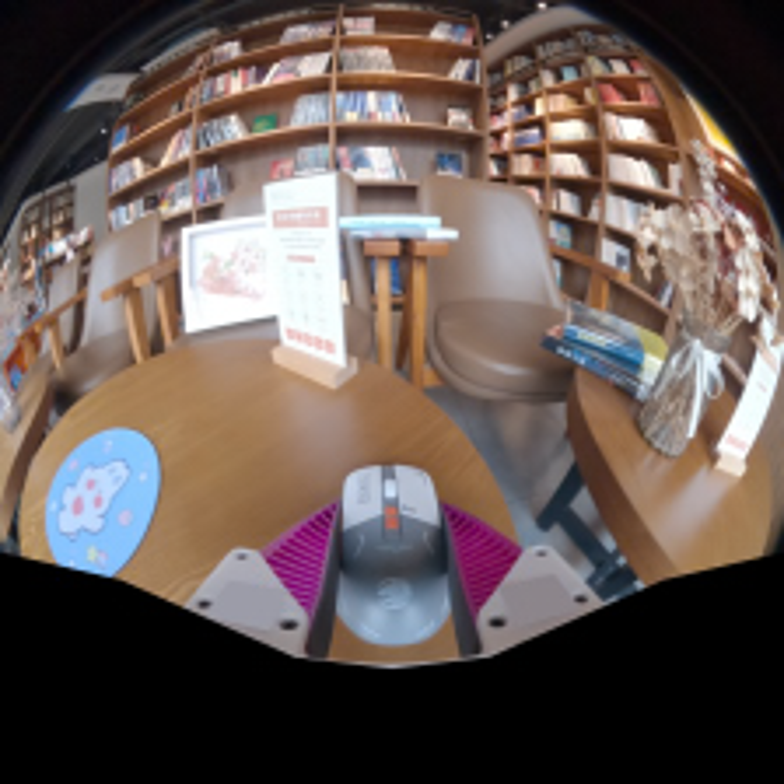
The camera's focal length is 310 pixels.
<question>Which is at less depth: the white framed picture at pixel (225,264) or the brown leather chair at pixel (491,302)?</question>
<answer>white framed picture</answer>
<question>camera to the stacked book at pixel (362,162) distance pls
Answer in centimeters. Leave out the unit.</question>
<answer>131.7</answer>
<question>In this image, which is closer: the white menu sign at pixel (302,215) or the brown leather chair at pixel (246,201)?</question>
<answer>white menu sign</answer>
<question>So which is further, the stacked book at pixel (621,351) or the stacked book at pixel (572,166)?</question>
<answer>stacked book at pixel (572,166)</answer>
